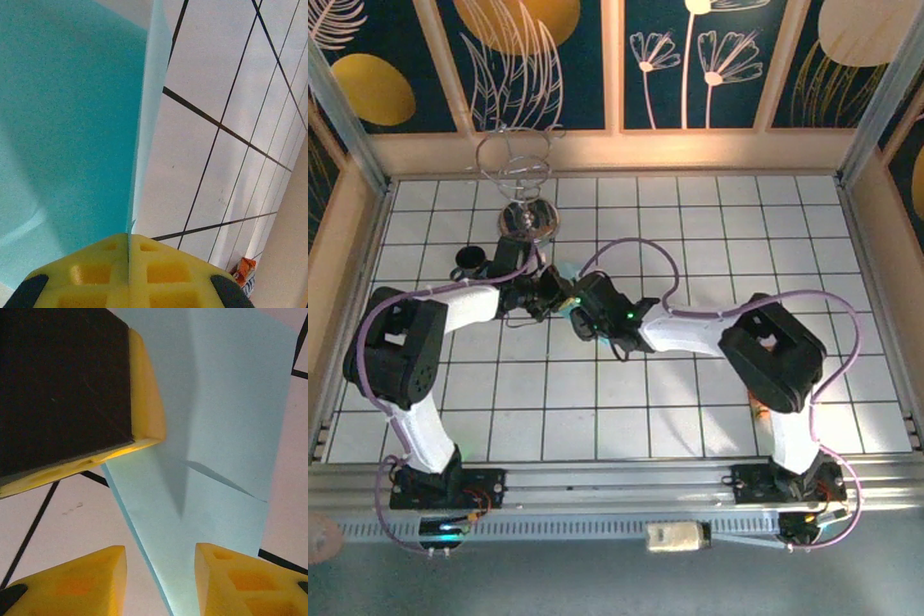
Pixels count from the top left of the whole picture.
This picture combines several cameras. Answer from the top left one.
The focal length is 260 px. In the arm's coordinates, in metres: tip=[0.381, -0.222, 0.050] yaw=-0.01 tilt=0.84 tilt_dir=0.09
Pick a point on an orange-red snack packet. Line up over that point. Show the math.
Orange-red snack packet: at (245, 269)
Going straight down, the gripper lands at: (61, 206)
Error right in the image ≈ 0.320 m
Error up in the image ≈ -0.271 m
Image right, in the arm's axes = (cos(yaw), sin(yaw)) = (cos(-0.01), sin(-0.01)) = (1.000, -0.010)
Image up, in the arm's axes = (-sin(yaw), cos(yaw)) = (0.010, 1.000)
Move = error right · image right + error up · image up = 0.320 · (1.000, -0.010) + (-0.271) · (0.010, 1.000) = (0.317, -0.274) m
New position = tip + move = (0.381, -0.222) + (0.317, -0.274) = (0.698, -0.496) m
Distance to move = √(0.317² + (-0.274)²) = 0.419 m
Already lined up (within 0.02 m)? 0.419 ≥ 0.02, so no
